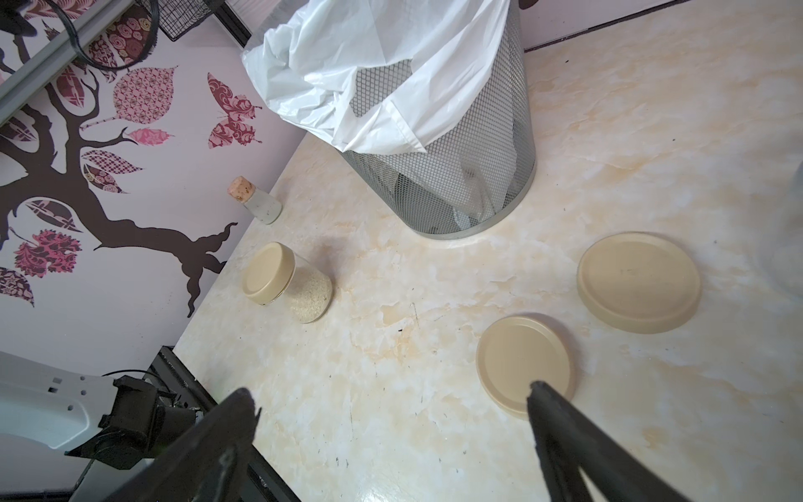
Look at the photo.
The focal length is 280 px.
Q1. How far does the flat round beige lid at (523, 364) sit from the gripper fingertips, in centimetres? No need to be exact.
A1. Approximately 22 cm.

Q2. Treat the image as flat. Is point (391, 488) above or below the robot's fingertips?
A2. Point (391, 488) appears below the robot's fingertips in the image.

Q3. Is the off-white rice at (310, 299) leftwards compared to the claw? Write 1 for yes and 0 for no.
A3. 1

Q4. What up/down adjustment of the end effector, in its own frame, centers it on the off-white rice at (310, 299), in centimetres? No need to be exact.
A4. The gripper's vertical error to the off-white rice at (310, 299), expressed in its own frame, is 17 cm down.

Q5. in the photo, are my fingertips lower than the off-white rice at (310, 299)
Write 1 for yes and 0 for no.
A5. 1.

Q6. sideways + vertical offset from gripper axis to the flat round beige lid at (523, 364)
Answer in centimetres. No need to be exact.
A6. Move the gripper 12 cm to the right and 13 cm down.

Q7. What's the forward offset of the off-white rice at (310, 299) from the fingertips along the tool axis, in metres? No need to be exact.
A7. 0.28 m ahead.

